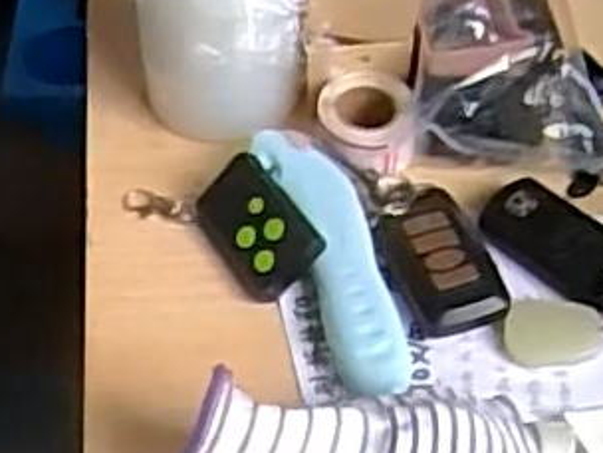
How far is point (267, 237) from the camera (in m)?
0.510
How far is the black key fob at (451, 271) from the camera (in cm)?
50.9
